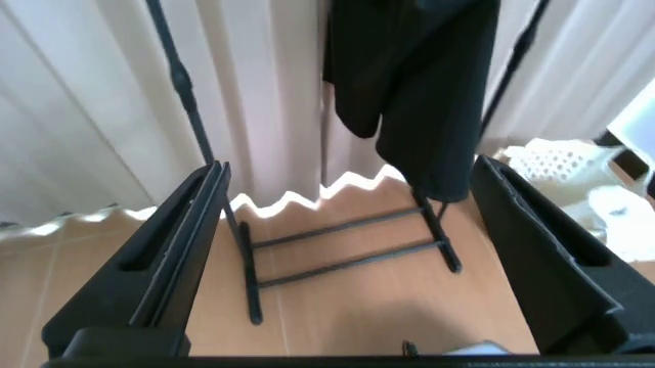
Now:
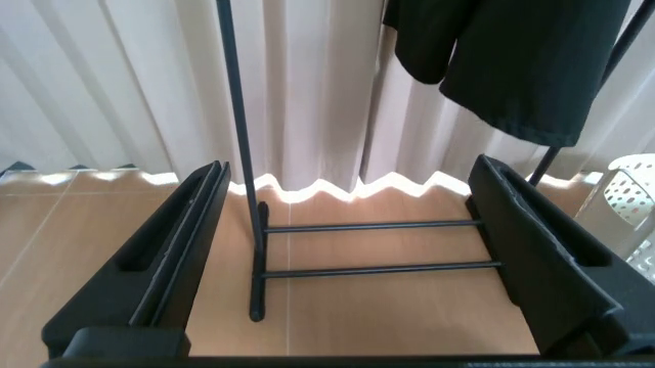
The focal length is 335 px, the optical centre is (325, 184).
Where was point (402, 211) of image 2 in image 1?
[360, 207]
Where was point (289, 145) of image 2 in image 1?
[257, 174]
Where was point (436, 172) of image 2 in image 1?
[384, 165]
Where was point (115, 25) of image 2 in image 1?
[89, 113]
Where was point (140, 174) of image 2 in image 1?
[125, 211]
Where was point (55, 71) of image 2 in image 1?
[33, 148]
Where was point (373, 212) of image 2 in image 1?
[336, 212]
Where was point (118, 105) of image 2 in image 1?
[97, 165]
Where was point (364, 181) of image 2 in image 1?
[326, 185]
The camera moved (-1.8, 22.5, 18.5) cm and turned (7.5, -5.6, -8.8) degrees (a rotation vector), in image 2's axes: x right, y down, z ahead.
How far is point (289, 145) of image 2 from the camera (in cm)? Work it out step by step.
Match in image 1: (257, 174)
Lens distortion: small
With the camera's turn undone = (257, 174) rotated by (-7.5, 5.6, 8.8) degrees = (289, 210)
Disparity in y = 210 - 145 = 65 px
Pixels from centre = 210 - 184 = 26 px
Depth = (focal length · move down - pixels from centre · move ahead) / disparity = (335 · 22.5 - 26 · 18.5) / 65 = (7537.5 - 481) / 65 = 7056.5 / 65 = 108.6 cm
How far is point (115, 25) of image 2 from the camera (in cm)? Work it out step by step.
Match in image 1: (89, 113)
Lens distortion: small
With the camera's turn undone = (89, 113) rotated by (-7.5, 5.6, 8.8) degrees = (149, 131)
Disparity in y = 131 - 25 = 106 px
Pixels from centre = 131 - 184 = -53 px
Depth = (focal length · move down - pixels from centre · move ahead) / disparity = (335 · 22.5 - (-53) · 18.5) / 106 = (7537.5 - (-980.5)) / 106 = 8518 / 106 = 80.4 cm
